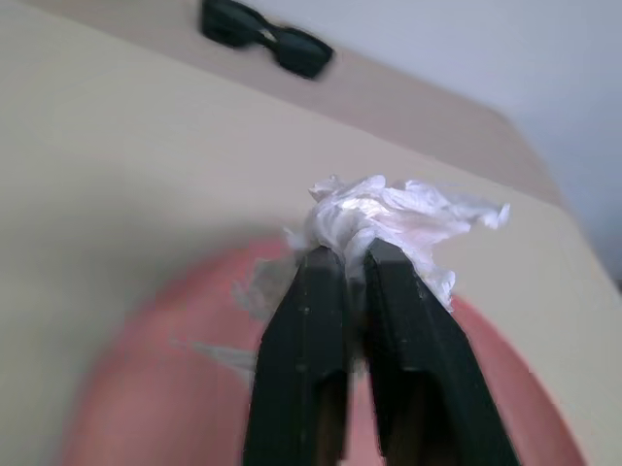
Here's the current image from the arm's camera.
Find out if the spot at (x=426, y=261) is farther than 6.3 centimeters from the camera
(a) Yes
(b) No
a
The spot at (x=337, y=49) and the crumpled white plastic scrap near (x=393, y=216): which of them is farther from the lens?
(a) the spot at (x=337, y=49)
(b) the crumpled white plastic scrap near (x=393, y=216)
a
Straight-line distance, the crumpled white plastic scrap near (x=393, y=216) to the spot at (x=89, y=429)?
(a) 12.4 centimeters
(b) 7.2 centimeters
(c) 4.1 centimeters
a
More than 30 centimeters between the camera and the spot at (x=536, y=411)?
(a) Yes
(b) No
b
